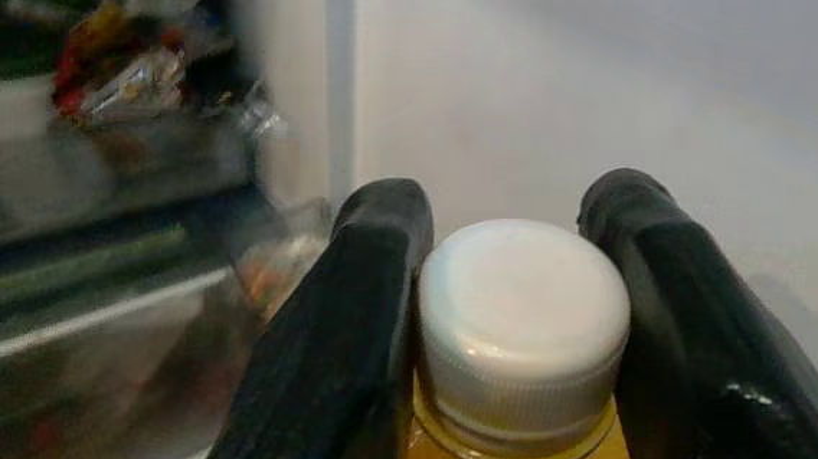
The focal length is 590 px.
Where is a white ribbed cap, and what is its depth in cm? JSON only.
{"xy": [523, 302], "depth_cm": 7.0}
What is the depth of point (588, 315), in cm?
6.9
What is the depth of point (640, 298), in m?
0.069
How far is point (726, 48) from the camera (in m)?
0.206
